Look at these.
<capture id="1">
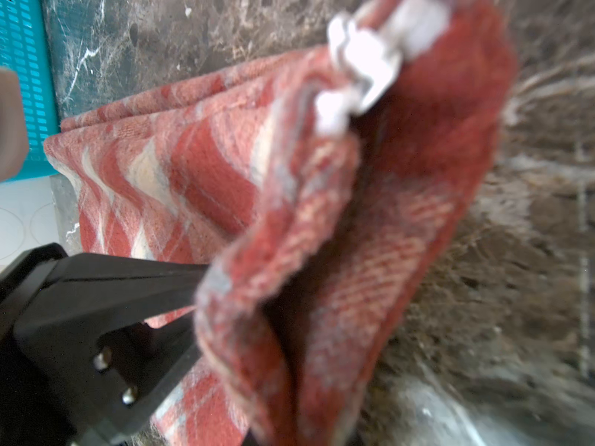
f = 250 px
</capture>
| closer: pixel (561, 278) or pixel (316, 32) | pixel (561, 278) |
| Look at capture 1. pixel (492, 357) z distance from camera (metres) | 0.078 |
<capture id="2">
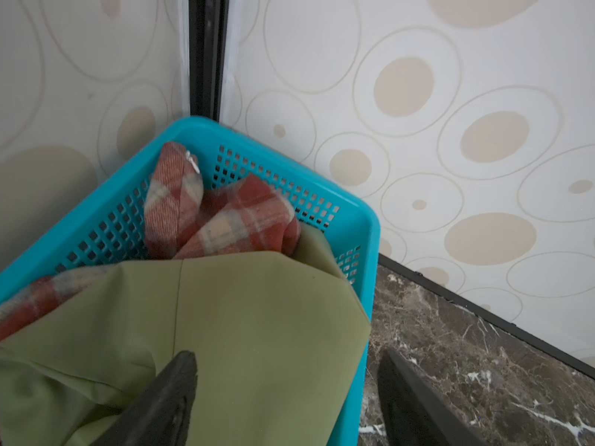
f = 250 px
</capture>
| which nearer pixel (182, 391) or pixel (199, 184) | pixel (182, 391) |
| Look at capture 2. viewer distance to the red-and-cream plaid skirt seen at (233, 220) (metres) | 0.235 |
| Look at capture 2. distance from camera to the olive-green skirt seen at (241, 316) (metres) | 0.172 |
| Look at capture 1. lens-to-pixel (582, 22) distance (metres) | 0.059 |
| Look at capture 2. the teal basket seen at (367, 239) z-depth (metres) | 0.284 |
